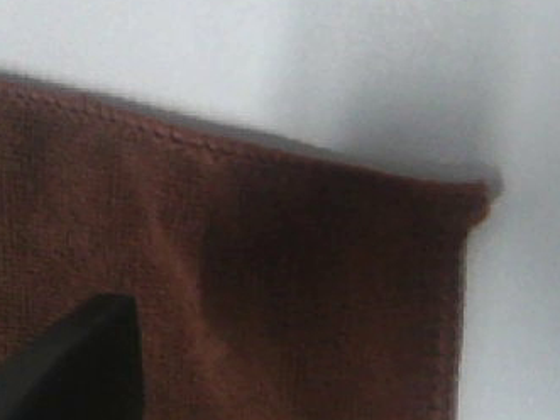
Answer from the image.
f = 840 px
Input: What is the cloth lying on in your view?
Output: A plain white surface.
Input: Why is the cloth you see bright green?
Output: The cloth isn't bright green; it is reddish-brown.
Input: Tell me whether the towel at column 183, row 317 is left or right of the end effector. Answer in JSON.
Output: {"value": "left"}
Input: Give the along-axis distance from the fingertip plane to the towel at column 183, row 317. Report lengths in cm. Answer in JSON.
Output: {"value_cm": 2.0}
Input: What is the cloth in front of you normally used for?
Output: It looks like a towel or cleaning cloth, normally used for drying or wiping things.
